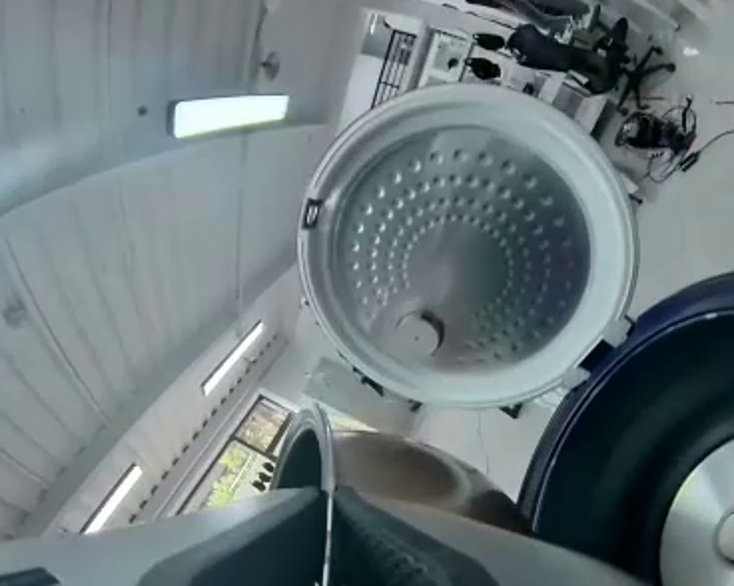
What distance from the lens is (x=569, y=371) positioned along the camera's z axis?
221mm

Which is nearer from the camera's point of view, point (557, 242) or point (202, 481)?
point (557, 242)

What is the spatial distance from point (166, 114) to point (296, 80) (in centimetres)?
159.1

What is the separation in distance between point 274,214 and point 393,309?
3770mm

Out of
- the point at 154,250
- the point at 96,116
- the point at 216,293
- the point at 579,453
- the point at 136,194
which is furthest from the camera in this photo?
the point at 216,293

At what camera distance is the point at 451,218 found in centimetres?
23.7

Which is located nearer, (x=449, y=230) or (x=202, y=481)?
(x=449, y=230)

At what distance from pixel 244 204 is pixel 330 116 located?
5.467 ft

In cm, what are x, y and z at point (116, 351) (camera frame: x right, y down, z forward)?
(-209.6, 42.6, 200.3)

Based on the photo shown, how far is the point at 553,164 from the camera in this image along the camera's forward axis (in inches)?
7.55

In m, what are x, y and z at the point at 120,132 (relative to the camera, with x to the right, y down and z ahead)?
(-1.383, -1.006, 1.365)

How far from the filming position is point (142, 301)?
2133mm

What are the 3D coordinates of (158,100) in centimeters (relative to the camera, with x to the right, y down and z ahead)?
(-124.6, -126.7, 151.8)

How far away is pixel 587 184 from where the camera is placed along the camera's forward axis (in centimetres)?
18.5

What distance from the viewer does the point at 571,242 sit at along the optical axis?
20.9 centimetres

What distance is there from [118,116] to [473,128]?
2.04 metres

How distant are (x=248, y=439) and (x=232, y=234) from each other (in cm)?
296.4

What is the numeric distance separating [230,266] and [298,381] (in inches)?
87.10

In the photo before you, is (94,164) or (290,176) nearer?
(94,164)

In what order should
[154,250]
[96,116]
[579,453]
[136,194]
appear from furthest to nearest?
[154,250] > [136,194] > [96,116] > [579,453]

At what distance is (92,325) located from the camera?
1.69 metres

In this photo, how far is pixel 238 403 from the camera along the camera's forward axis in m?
4.14

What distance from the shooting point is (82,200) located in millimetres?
1284
